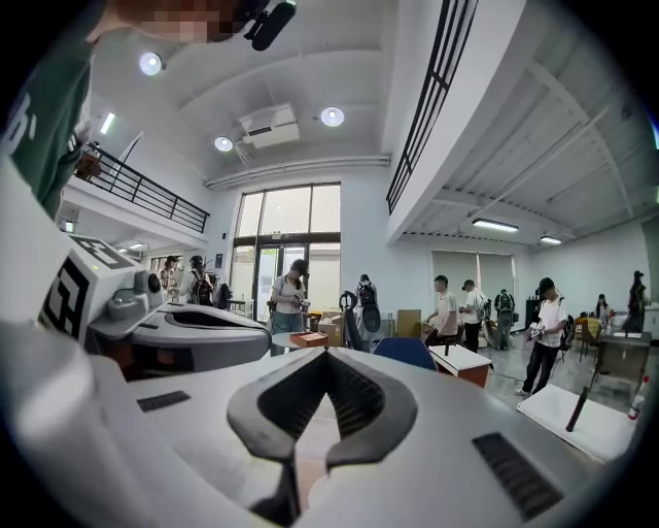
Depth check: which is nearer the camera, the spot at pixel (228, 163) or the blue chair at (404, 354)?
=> The blue chair at (404, 354) sits closer.
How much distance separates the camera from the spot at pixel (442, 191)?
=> The spot at pixel (442, 191) sits about 5.8 feet away.
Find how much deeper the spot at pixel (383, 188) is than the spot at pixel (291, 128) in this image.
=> Around 2.8 feet deeper.
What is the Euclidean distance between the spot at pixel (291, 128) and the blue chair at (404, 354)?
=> 15.6 feet
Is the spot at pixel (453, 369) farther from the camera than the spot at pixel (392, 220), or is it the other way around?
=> The spot at pixel (392, 220) is further.
